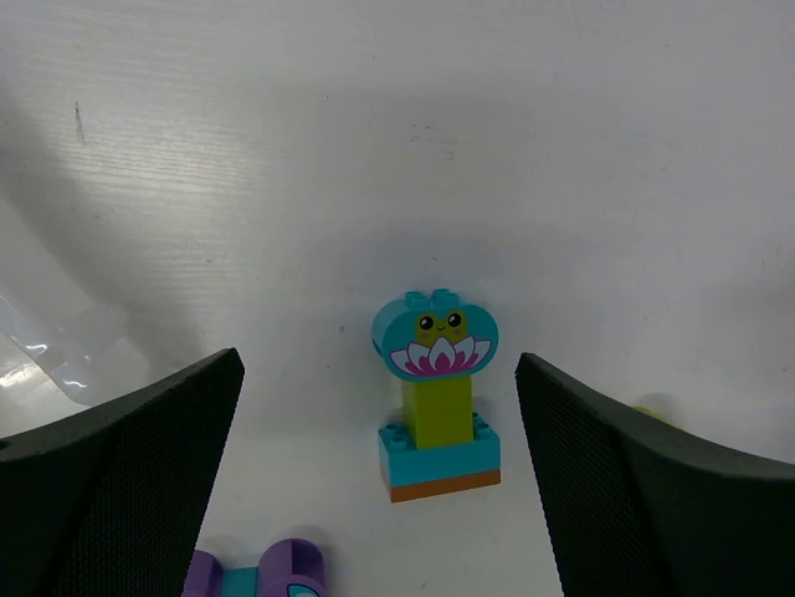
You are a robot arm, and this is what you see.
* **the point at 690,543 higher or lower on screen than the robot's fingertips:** Lower
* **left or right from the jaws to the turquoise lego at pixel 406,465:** Right
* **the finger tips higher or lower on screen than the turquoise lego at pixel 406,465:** Higher
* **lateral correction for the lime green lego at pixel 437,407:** Right
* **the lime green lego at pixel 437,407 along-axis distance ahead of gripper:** 0.040 m
